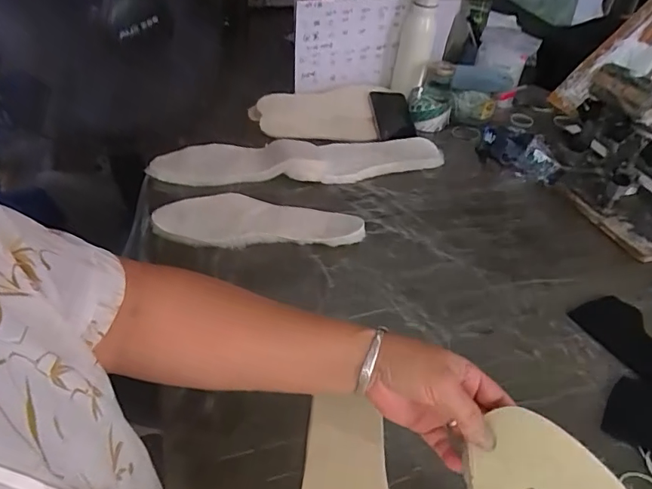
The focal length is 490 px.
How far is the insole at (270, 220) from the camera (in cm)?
69.1
